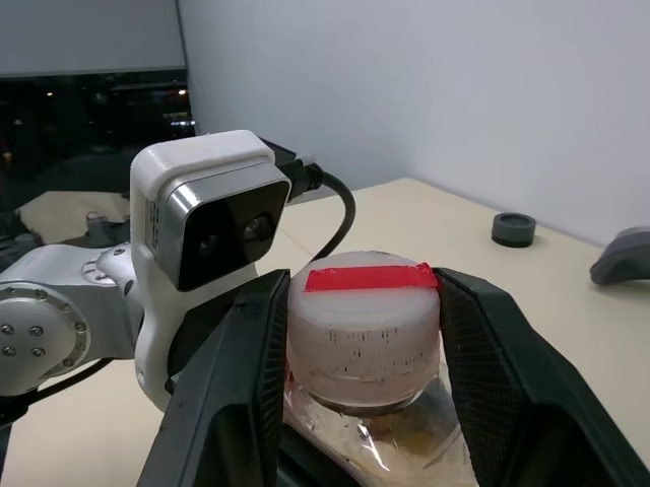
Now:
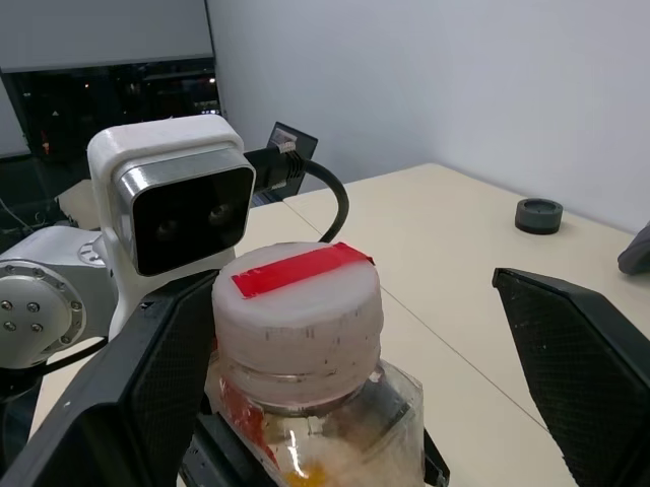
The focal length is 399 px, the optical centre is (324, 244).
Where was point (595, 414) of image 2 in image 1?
on the gripper
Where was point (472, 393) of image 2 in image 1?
hidden
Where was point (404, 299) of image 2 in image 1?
hidden
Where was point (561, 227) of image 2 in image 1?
[534, 240]
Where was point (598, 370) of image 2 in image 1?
on the gripper
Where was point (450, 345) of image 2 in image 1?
hidden
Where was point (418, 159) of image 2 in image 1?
[394, 174]
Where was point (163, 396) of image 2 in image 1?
on the gripper
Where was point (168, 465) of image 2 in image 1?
on the gripper
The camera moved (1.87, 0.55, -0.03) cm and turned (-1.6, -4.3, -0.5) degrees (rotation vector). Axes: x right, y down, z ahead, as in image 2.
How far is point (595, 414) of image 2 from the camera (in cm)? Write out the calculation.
In image 1: it moves with the camera, so can't triangulate
Depth ≈ 6.6 cm
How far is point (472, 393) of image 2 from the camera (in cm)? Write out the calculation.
In image 1: hidden, so can't triangulate
Depth ≈ 33.9 cm
